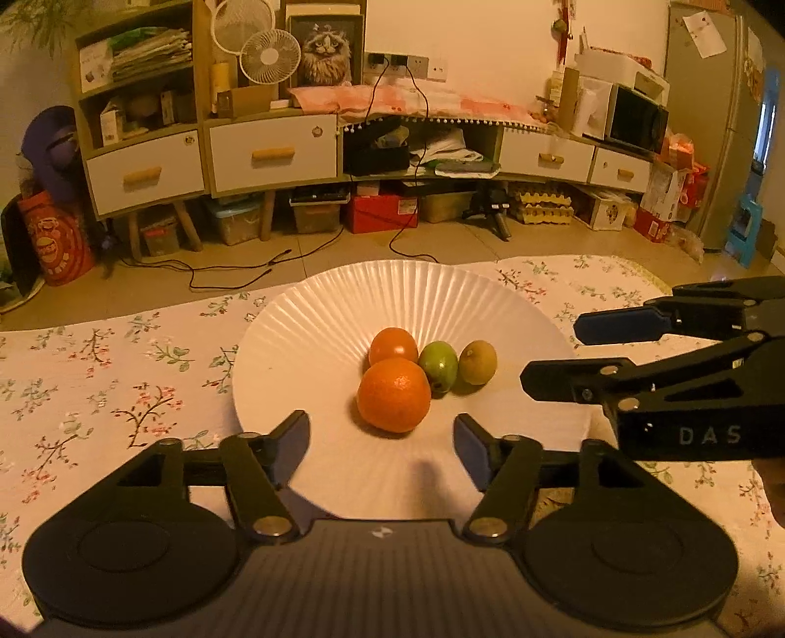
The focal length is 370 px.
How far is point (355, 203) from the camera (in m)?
1.076
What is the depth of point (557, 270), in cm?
37.0
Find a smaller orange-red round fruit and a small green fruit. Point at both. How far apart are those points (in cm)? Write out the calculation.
Smaller orange-red round fruit: pixel (393, 346), depth ≈ 22.6 cm
Small green fruit: pixel (438, 364), depth ≈ 22.4 cm
Offset across the image ≈ 3.0 cm
Depth offset = 22.6 − 22.4 = 0.2 cm
Straight-line distance = √(offset across the image² + depth offset²) = √(3.0² + 0.2²) = 3.0 cm
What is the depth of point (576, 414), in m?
0.182
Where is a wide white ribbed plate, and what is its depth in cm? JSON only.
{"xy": [304, 314], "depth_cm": 24.5}
